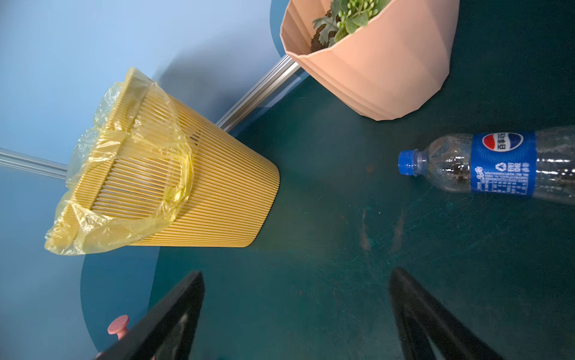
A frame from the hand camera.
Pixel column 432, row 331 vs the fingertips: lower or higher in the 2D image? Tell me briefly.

In the 2D image, pixel column 432, row 331 appears lower than the fingertips.

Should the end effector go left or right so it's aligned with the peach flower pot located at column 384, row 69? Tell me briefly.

That's right.

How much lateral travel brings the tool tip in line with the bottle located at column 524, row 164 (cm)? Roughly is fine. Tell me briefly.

I'd say 20 cm right.

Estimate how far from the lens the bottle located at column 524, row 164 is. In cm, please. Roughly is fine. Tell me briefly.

The camera is 17 cm from the bottle located at column 524, row 164.

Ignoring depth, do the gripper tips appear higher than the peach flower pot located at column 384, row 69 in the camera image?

No.

